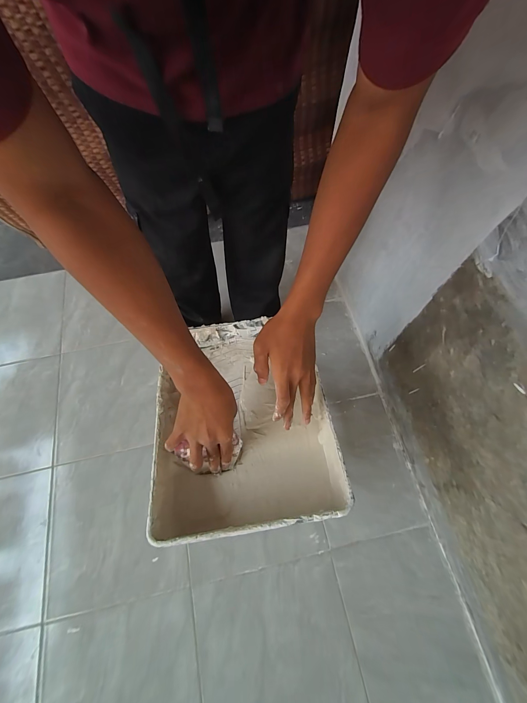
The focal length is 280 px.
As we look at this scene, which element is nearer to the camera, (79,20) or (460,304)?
(79,20)

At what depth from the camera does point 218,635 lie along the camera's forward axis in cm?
72.0

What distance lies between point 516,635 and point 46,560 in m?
1.157

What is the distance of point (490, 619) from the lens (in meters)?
0.634

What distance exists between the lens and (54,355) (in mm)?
1034

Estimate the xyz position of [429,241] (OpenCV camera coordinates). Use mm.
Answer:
(358, -238, 601)

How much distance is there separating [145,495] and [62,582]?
288 mm

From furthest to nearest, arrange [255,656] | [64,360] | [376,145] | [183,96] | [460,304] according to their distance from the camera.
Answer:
[64,360]
[255,656]
[460,304]
[183,96]
[376,145]

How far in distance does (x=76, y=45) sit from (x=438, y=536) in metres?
1.236

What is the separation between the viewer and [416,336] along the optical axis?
0.714 metres

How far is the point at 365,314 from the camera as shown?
37.59 inches

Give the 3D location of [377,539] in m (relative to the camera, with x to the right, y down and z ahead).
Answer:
(0.329, 0.545, 0.805)

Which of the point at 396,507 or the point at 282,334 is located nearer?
the point at 282,334

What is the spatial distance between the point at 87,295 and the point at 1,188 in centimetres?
103.0

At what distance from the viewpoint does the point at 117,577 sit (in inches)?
30.24

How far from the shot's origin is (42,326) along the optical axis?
1075 mm

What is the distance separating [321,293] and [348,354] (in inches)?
27.87

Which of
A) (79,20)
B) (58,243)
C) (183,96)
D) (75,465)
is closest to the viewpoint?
(58,243)

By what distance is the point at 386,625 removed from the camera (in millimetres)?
733

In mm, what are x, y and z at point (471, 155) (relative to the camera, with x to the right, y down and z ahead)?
(343, -323, 459)

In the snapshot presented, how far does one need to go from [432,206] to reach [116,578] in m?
1.206

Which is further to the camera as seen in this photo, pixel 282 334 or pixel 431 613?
pixel 431 613

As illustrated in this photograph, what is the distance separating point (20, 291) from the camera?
1.137 m
